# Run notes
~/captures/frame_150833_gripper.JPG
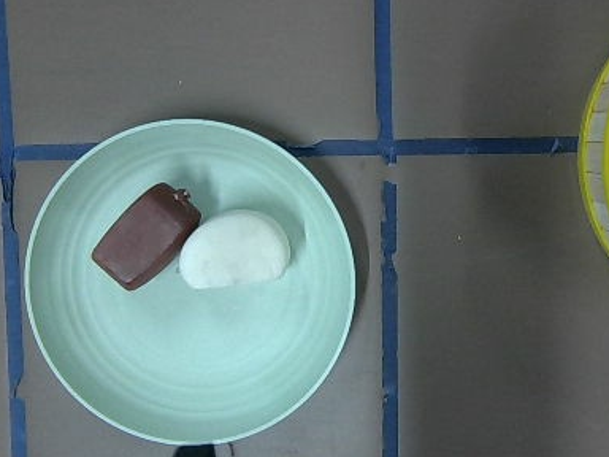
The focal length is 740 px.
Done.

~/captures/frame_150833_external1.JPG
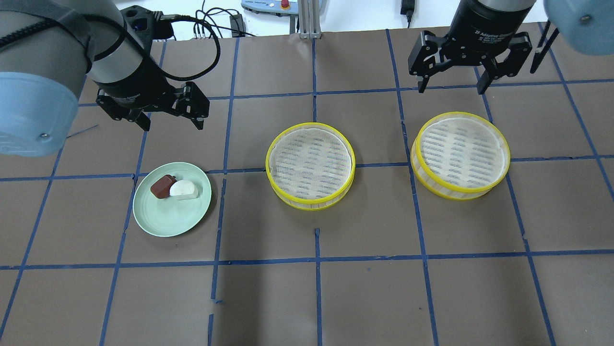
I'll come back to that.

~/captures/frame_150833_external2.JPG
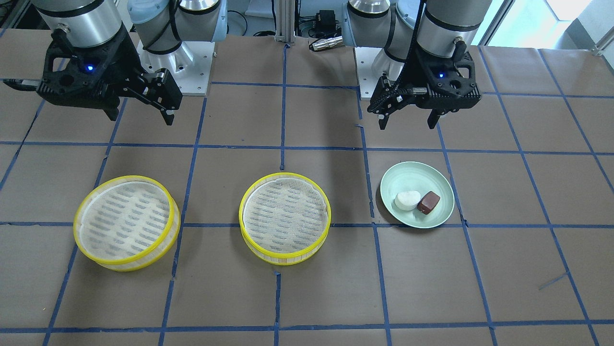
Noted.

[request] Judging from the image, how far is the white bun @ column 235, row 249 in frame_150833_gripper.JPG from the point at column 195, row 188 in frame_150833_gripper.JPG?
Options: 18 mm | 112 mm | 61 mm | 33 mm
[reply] 61 mm
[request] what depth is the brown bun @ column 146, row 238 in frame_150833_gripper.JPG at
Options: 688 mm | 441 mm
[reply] 441 mm
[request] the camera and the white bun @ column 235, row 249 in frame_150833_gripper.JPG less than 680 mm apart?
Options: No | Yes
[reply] Yes
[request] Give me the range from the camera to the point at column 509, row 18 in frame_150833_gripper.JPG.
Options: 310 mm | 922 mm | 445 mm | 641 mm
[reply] 445 mm
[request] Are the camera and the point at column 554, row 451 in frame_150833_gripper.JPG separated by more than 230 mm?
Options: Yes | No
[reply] Yes
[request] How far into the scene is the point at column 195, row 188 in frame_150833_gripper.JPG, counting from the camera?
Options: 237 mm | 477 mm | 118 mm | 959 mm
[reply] 477 mm
